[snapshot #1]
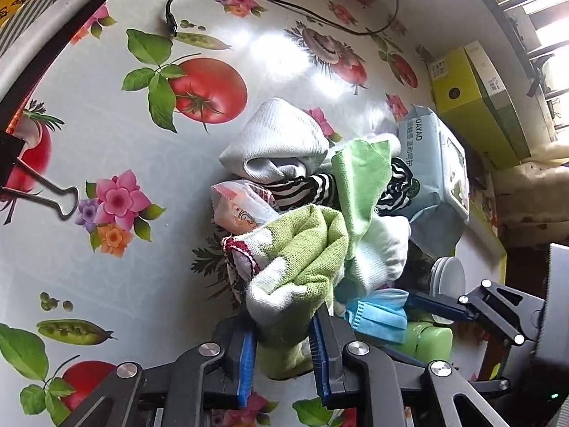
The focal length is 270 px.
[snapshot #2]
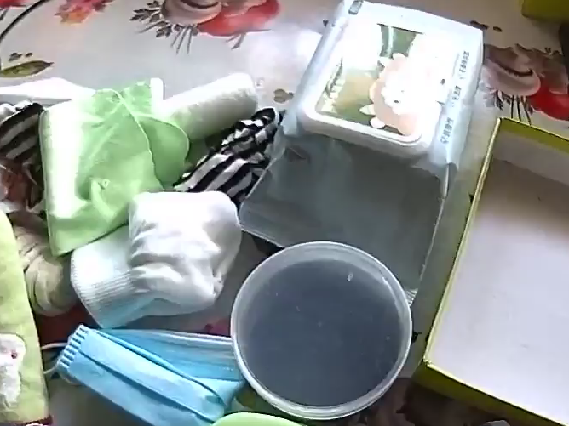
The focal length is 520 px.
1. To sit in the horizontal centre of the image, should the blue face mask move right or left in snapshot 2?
right
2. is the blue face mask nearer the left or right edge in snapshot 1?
right
